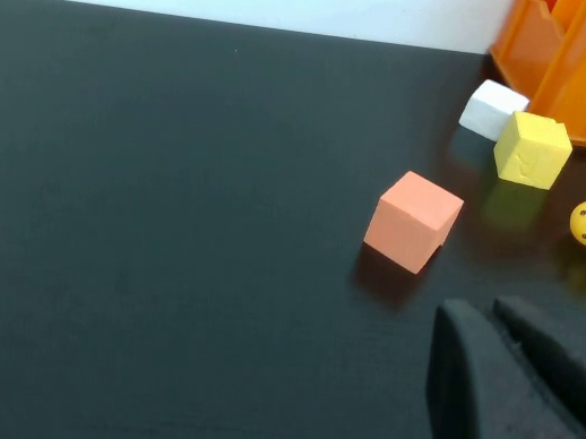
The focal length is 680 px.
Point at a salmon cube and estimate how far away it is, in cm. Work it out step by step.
Position in the image: (412, 220)
Edge pixels: (389, 258), (433, 183)
Span in the image = √((433 − 389)² + (258 − 183)²) = 87 px
True span ≈ 5.2 cm
Distance from the camera = focal length × true span ÷ span in the image = 680 × 5.2 ÷ 87 = 40.6 cm
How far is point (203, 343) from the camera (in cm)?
34.3
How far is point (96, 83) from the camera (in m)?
0.51
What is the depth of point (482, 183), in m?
0.49
